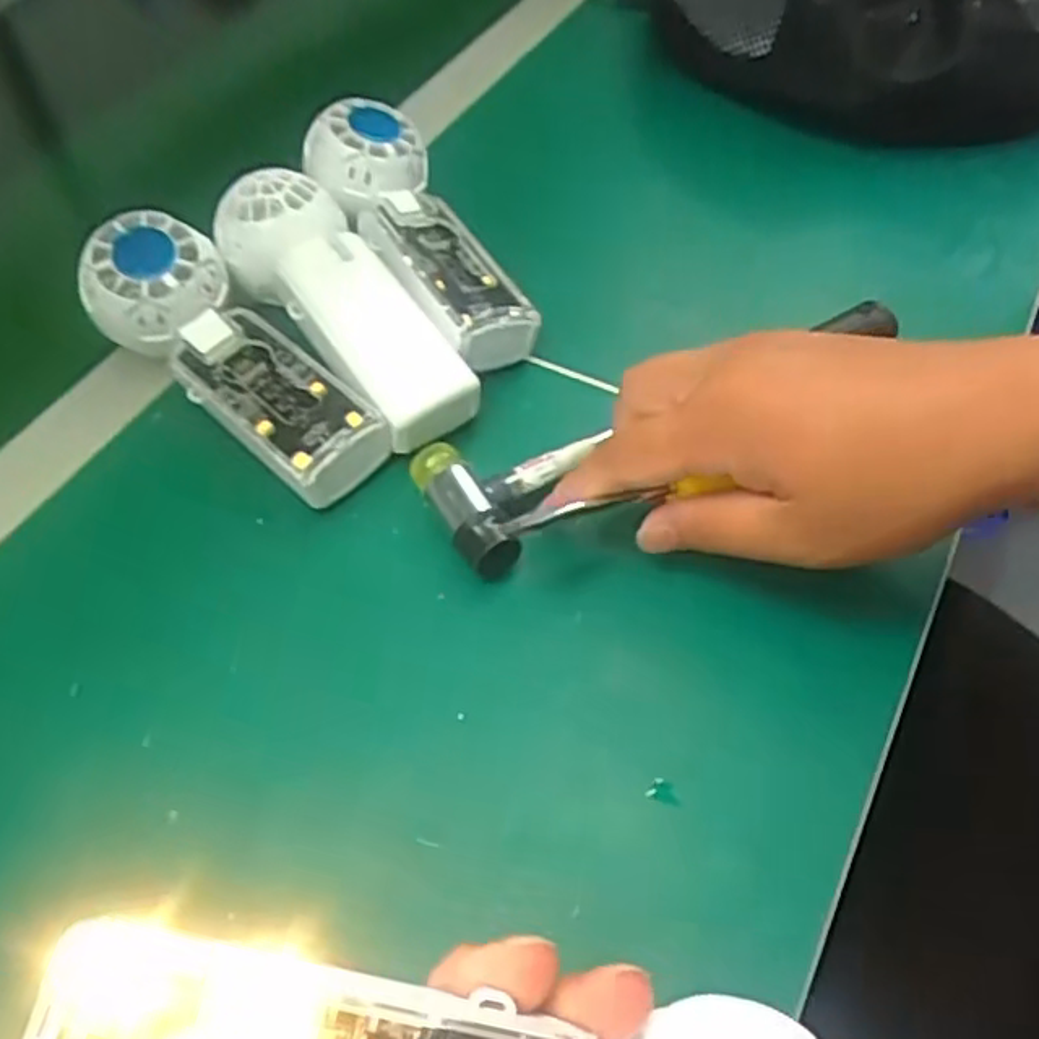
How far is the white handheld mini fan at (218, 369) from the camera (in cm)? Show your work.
Edges: (92, 232), (376, 471)
Real size ≈ 16.3 cm
Size in pixels = √((376 − 92)² + (471 − 232)²) = 371 px
Focal length ≈ 910 px
Distance = focal length × real size / size in pixels = 910 × 16.3 / 371 = 40.0 cm
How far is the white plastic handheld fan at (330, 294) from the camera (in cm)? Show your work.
Edges: (237, 181), (444, 436)
Real size ≈ 15.0 cm
Size in pixels = √((444 − 237)² + (436 − 181)²) = 328 px
Distance = focal length × real size / size in pixels = 910 × 15.0 / 328 = 41.6 cm
